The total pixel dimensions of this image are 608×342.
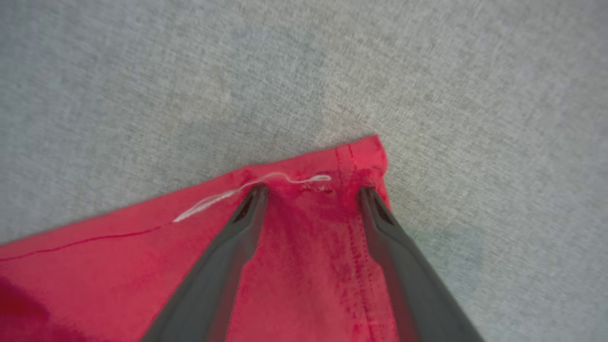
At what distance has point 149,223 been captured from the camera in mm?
103

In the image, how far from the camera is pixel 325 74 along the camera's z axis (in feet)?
0.28

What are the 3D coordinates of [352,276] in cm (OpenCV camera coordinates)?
(2.3, 5.0, 11.1)

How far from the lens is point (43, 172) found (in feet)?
0.32

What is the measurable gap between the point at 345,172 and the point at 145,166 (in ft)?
0.27

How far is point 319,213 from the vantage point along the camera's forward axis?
0.10 meters

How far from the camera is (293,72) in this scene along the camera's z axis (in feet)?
0.28

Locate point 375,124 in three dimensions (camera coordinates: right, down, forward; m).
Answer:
(0.028, -0.018, 0.091)

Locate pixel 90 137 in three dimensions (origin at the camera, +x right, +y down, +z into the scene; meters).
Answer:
(-0.086, -0.014, 0.092)

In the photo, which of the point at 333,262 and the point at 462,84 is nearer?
the point at 462,84

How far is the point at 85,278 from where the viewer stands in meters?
0.11

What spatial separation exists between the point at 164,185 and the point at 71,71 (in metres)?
0.05

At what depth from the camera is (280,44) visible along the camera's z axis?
0.273ft

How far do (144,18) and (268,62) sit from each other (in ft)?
0.15

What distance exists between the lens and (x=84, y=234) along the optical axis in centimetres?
10.4

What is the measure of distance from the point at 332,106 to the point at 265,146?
0.03 m

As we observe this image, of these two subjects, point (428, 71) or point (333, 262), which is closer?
point (428, 71)

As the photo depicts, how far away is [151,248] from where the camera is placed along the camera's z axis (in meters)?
0.11

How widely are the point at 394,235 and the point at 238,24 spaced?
89 millimetres

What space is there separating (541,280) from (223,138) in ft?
0.56
